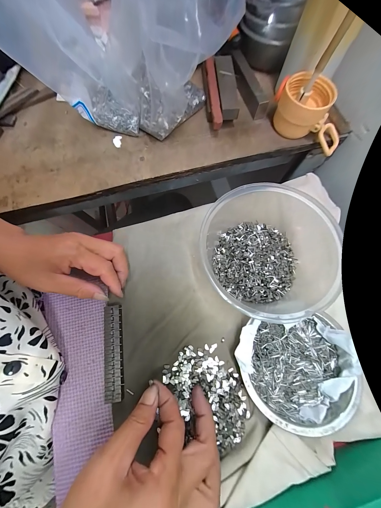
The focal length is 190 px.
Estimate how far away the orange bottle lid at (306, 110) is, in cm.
25.2
